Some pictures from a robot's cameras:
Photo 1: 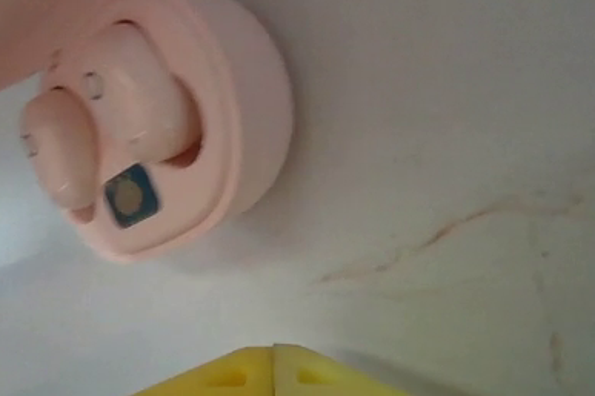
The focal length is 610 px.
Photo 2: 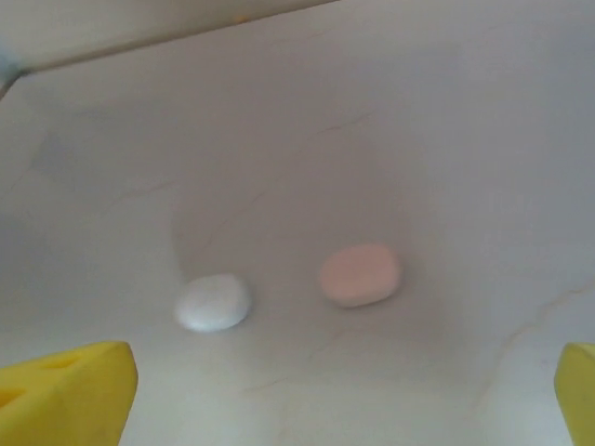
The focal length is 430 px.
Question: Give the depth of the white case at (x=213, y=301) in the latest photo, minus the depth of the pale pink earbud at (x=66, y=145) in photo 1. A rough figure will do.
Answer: 23 cm

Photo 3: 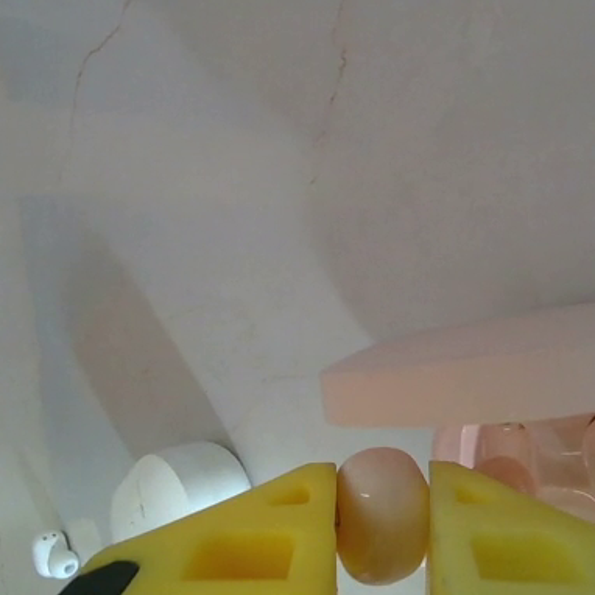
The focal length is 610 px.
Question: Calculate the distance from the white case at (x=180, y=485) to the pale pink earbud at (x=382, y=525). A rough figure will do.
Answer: ~11 cm

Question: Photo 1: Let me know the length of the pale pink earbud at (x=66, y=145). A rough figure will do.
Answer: ~2 cm

